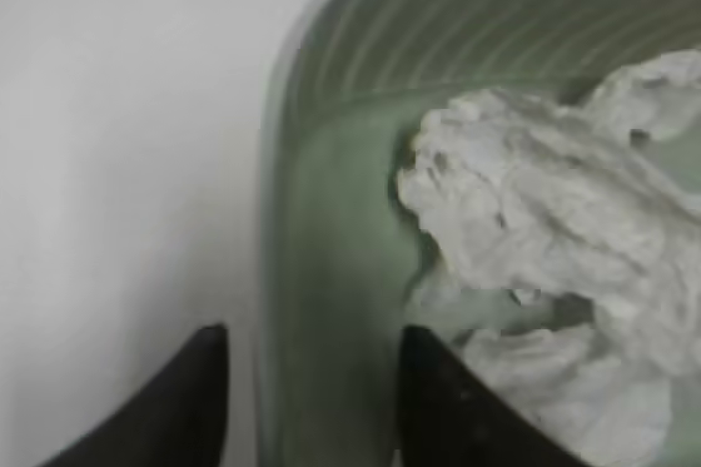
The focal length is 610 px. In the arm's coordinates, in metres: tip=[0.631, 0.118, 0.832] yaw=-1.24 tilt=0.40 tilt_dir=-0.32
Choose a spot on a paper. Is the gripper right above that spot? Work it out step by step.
Paper: at (538, 217)
Spot straight below the gripper: (265, 316)
Error right in the picture ≈ 0.063 m
Error up in the picture ≈ 0.029 m
Picture right, in the arm's axes = (cos(yaw), sin(yaw)) = (cos(-1.24), sin(-1.24)) = (0.325, -0.946)
Picture up, in the arm's axes = (-sin(yaw), cos(yaw)) = (0.946, 0.325)
Move = error right × picture right + error up × picture up = 0.063 × (0.325, -0.946) + 0.029 × (0.946, 0.325) = (0.048, -0.050) m
New position = tip + move = (0.631, 0.118) + (0.048, -0.050) = (0.679, 0.068) m
Distance to move = √(0.048² + (-0.050)²) = 0.069 m
Lined up (within 0.02 m)? 0.069 ≥ 0.02, so no
